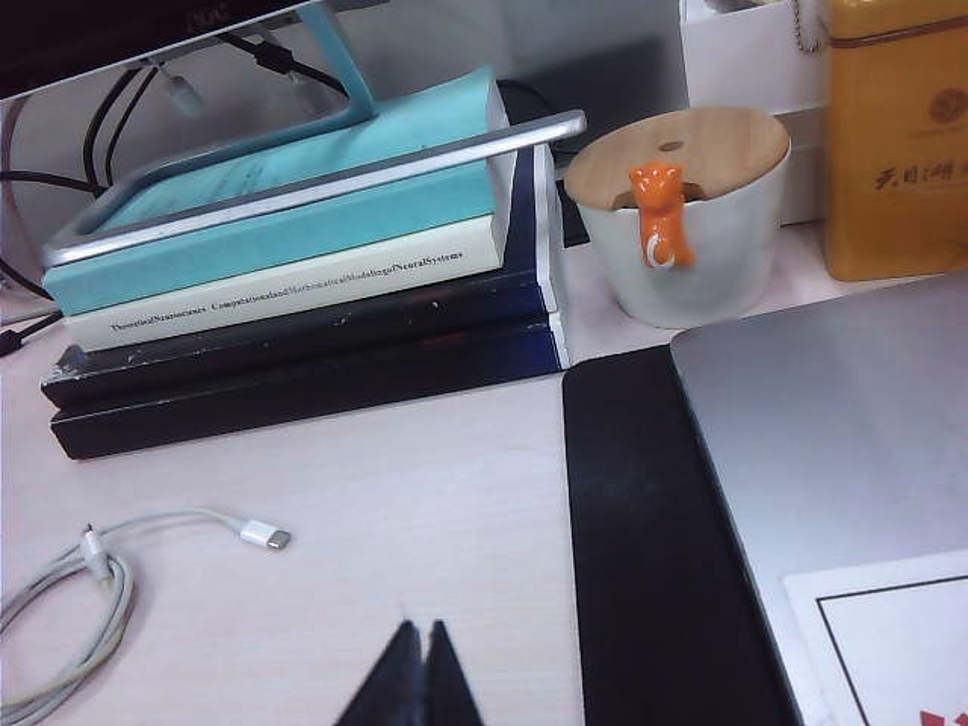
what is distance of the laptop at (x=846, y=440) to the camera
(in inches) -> Somewhere near 9.2 in.
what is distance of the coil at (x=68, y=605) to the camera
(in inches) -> Somewhere near 11.9 in.
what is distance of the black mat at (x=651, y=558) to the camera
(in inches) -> Somewhere near 9.5 in.
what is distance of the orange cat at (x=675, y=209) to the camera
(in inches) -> Somewhere near 11.4 in.
